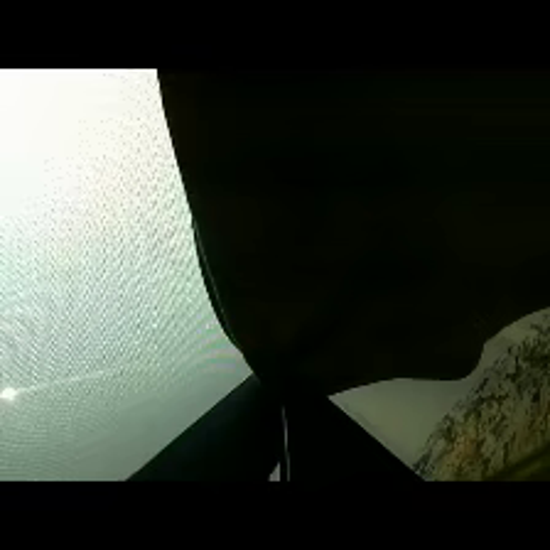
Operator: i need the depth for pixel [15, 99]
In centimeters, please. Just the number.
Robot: 11.5
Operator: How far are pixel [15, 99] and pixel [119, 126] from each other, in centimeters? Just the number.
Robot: 2.1
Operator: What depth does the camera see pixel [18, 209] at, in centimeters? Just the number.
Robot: 12.5
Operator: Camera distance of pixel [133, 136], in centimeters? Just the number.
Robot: 12.9
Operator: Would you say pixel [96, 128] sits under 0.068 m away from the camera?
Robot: no
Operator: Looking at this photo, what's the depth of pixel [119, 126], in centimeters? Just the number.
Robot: 12.6
